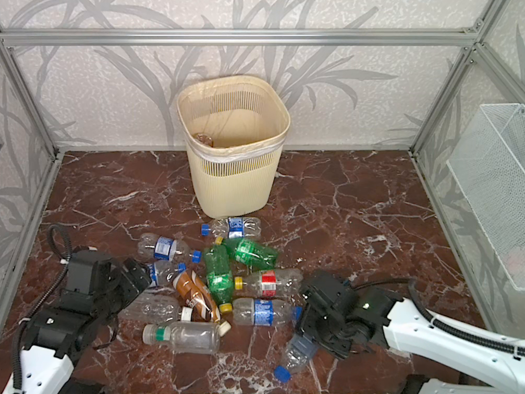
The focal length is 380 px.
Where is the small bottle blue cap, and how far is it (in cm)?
(228, 227), 100.9 cm
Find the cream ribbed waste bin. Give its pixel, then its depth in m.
(235, 129), 1.105 m
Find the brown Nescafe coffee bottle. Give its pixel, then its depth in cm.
(191, 283), 88.3 cm
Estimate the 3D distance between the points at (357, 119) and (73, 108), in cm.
88.1
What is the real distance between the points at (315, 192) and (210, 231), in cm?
34.5
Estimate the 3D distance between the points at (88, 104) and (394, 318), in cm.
97.6
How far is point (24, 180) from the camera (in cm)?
113.3
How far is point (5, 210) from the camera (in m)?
1.029
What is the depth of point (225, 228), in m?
1.021
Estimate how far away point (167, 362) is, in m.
0.826
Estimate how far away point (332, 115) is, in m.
1.203
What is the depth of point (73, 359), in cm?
53.7
